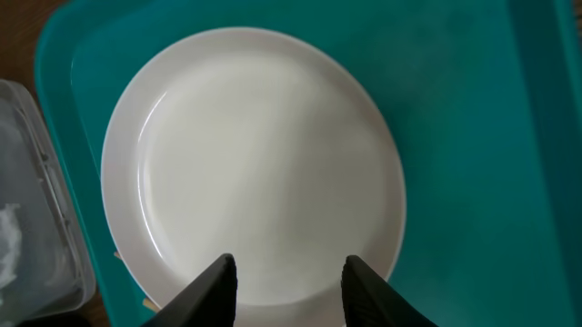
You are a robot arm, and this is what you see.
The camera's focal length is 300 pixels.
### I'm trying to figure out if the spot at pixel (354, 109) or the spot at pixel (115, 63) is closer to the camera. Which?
the spot at pixel (354, 109)

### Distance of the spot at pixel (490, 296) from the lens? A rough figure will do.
approx. 0.16 meters

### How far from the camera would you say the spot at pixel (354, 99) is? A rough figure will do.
approx. 0.16 meters

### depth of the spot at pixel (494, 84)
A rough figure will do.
approx. 0.14 meters

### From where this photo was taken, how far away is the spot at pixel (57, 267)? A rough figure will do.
approx. 0.23 meters

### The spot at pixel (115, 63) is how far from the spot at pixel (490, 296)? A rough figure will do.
approx. 0.27 meters

